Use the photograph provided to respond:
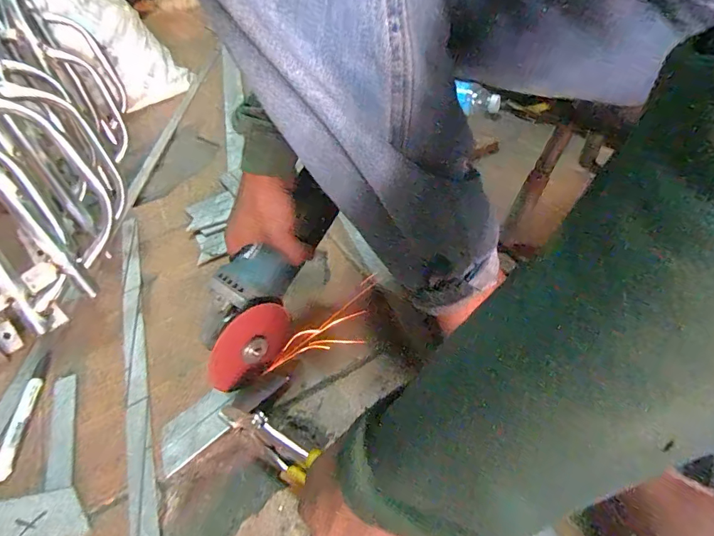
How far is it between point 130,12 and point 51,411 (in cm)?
94.3

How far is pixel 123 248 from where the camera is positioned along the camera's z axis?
2.245 feet

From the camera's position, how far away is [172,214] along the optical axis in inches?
29.02

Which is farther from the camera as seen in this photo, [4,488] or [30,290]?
[30,290]

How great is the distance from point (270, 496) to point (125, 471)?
5.83 inches

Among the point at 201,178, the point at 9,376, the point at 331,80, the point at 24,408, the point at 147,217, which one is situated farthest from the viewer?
the point at 201,178

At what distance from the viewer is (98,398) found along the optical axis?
19.04 inches

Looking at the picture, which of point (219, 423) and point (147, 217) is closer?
point (219, 423)

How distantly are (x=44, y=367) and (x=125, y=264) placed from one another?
17.8 centimetres

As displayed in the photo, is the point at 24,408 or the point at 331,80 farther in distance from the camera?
the point at 24,408

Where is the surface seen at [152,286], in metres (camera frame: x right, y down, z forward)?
(-0.284, 0.026, 0.617)

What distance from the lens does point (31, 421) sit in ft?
1.528

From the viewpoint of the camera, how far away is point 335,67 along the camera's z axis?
218mm

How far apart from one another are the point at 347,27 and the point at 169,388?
0.424 metres

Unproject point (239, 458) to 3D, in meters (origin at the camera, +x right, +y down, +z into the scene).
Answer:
(-0.113, 0.184, 0.424)

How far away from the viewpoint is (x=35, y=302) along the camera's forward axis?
1.656 feet

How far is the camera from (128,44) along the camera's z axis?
1004mm

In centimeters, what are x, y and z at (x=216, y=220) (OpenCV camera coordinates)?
(-21.8, -7.3, 68.9)

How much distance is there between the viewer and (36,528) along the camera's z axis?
15.38 inches

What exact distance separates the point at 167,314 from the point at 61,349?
0.131 metres

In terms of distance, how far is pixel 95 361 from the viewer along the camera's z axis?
52.7 centimetres

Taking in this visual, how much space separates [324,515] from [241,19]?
301 millimetres

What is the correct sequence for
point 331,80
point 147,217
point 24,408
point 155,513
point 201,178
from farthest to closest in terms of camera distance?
1. point 201,178
2. point 147,217
3. point 24,408
4. point 155,513
5. point 331,80
